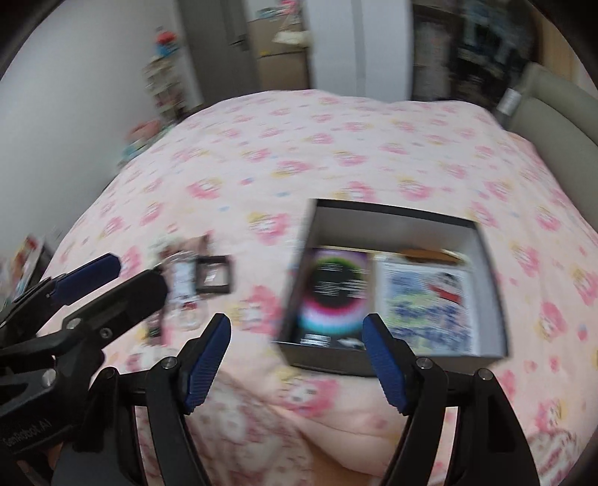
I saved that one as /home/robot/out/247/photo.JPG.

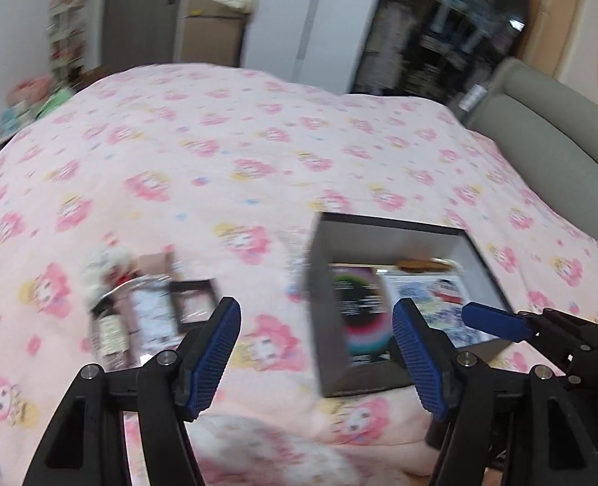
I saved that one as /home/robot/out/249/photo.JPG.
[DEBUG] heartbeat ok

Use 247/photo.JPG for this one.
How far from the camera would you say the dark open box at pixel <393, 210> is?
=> Approximately 0.343 metres
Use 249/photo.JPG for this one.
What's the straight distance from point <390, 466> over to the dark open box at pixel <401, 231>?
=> Approximately 0.363 metres
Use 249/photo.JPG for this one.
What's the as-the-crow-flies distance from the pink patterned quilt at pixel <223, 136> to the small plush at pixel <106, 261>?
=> Approximately 0.470 metres
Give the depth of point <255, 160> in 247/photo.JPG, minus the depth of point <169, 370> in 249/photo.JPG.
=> 0.560 metres
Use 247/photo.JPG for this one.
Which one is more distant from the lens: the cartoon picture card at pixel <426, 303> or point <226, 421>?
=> The cartoon picture card at pixel <426, 303>
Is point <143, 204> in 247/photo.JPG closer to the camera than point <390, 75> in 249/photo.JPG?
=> Yes
